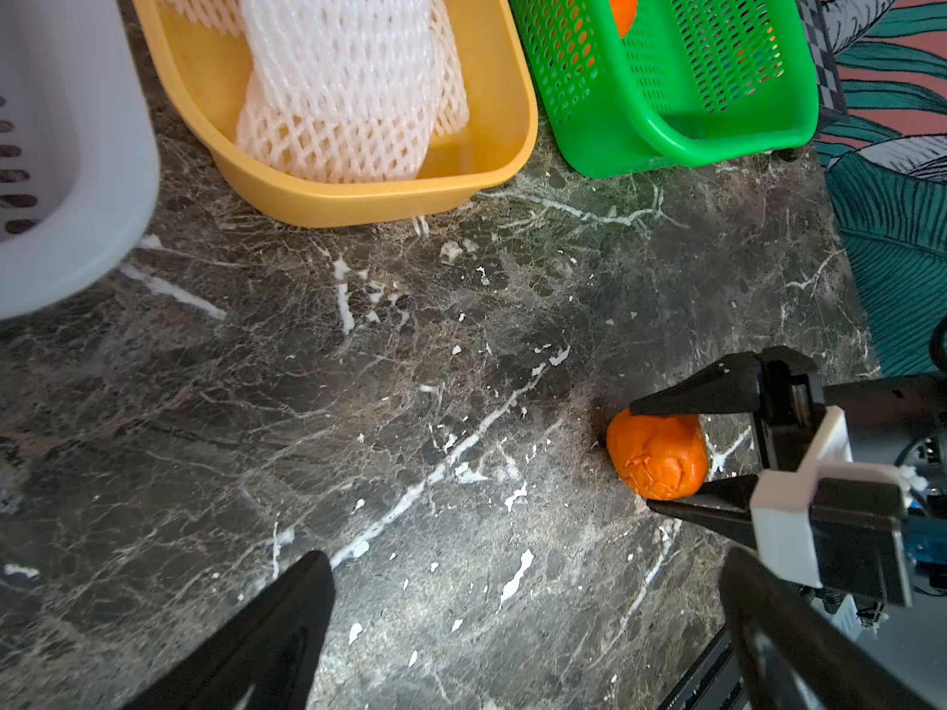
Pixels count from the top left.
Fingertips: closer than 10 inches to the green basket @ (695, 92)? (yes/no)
No
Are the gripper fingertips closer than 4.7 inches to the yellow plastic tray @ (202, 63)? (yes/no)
No
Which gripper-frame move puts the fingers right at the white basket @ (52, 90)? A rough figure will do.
4 inches to the left, 4 inches up, 2 inches forward
